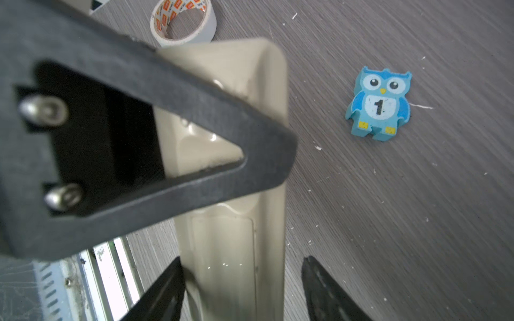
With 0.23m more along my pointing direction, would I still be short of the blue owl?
no

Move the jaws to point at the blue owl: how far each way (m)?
0.143 to the right and 0.050 up

